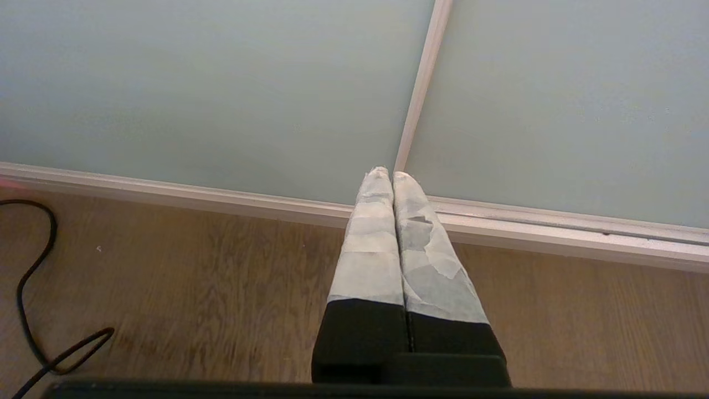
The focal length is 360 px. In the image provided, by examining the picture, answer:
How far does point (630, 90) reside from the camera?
396 mm

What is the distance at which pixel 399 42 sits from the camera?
0.36m

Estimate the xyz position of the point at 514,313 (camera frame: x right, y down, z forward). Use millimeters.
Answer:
(309, 218, 687)

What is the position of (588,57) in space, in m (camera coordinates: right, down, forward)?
(0.244, -0.149, 0.370)

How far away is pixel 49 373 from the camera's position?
60.1 centimetres

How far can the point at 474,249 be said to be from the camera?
29.03 inches

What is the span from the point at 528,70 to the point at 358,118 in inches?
7.84

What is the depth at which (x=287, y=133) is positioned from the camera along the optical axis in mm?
492

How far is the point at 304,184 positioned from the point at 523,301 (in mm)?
481

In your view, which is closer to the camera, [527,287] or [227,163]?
[227,163]

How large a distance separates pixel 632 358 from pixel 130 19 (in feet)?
3.10

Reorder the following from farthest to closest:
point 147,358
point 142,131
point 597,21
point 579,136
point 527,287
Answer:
point 527,287, point 147,358, point 142,131, point 579,136, point 597,21

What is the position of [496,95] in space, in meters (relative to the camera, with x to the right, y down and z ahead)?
(0.163, -0.121, 0.411)

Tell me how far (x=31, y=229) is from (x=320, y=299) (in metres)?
0.60

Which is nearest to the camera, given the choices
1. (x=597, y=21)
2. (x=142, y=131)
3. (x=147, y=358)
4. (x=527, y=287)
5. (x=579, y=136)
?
(x=597, y=21)

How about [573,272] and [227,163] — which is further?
[573,272]

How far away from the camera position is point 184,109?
0.47 m

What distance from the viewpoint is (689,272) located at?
2.432 feet

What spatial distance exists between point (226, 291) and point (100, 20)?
0.48 metres

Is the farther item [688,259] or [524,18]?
[688,259]

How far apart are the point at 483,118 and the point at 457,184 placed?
14.1 cm

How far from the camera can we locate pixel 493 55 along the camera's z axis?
37.2cm

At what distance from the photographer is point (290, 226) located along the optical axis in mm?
742
